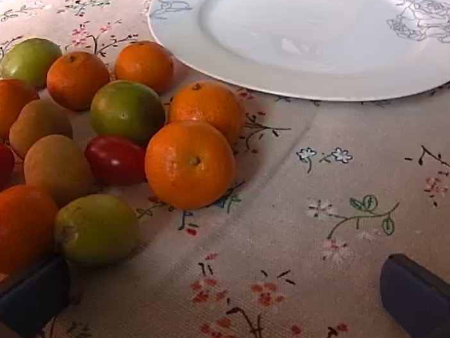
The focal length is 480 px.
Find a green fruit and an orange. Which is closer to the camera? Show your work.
Green fruit: pixel (97, 229), depth ≈ 14.3 cm
Orange: pixel (190, 160), depth ≈ 16.5 cm
Compare the depths: 14.3 < 16.5
Closer: green fruit
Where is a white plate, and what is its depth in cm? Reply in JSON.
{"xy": [328, 27], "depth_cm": 28.5}
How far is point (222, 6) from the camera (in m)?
0.309
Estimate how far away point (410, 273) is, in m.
0.113
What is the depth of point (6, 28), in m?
0.312
